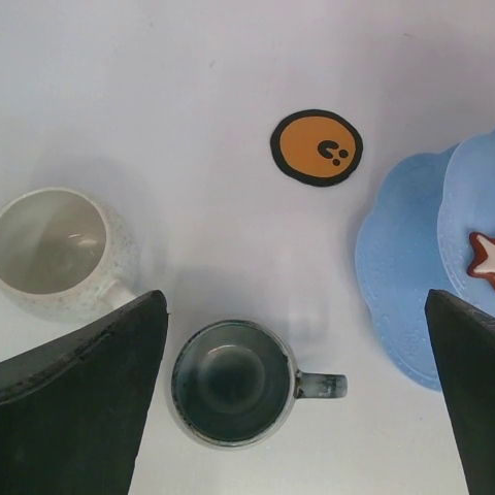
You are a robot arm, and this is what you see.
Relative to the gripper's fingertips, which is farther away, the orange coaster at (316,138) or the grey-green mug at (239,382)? the orange coaster
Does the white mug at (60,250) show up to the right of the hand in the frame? no
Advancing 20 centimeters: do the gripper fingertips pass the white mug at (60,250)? yes
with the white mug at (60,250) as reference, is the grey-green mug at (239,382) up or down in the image down
